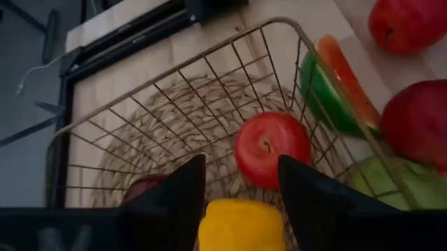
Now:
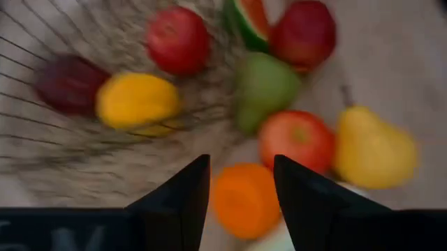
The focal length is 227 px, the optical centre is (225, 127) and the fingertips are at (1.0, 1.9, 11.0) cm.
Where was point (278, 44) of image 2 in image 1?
[403, 144]
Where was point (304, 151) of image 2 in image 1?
out of view
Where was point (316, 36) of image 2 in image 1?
out of view
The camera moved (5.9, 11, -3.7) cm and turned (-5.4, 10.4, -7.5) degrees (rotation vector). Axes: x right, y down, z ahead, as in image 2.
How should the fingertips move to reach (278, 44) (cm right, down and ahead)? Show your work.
Match in image 1: (403, 144)
Lens distortion: small
With the camera's turn undone = (403, 144) rotated by (5.4, -10.4, 7.5) degrees = (342, 140)
Parallax in y = 140 - 44 = 96 px
Pixels from centre = 140 - 127 = 13 px
Depth = (focal length × move down - pixels from centre × move ahead) / parallax = (227 × 11 - 13 × (-3.7)) / 96 = (2497 - (-48.1)) / 96 = 2545.1 / 96 = 26.5 cm
Right of the camera = (x - centre x) × depth / focal length = (278 - 225) × 26.5 / 227 = 6.2 cm
Down from the camera = (y - centre y) × depth / focal length = (44 - 127) × 26.5 / 227 = -9.7 cm
Offset = (right, down, depth) - fingertips = (6.2, -9.7, 26.5) - (1.0, 1.9, 11.0) = (5.2, -11.6, 15.5) cm
Would closing now pinch that exact spot? no
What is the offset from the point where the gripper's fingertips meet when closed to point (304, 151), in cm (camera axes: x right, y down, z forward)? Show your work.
Match in image 1: out of view, so can't triangulate
Depth ≈ 22.0 cm
Right of the camera = (x - centre x) × depth / focal length = (304 - 225) × 22.0 / 227 = 7.7 cm
Down from the camera = (y - centre y) × depth / focal length = (151 - 127) × 22.0 / 227 = 2.3 cm
Offset = (right, down, depth) - fingertips = (7.7, 2.3, 22.0) - (1.0, 1.9, 11.0) = (6.7, 0.4, 11.0) cm
Would closing now pinch that exact spot? no
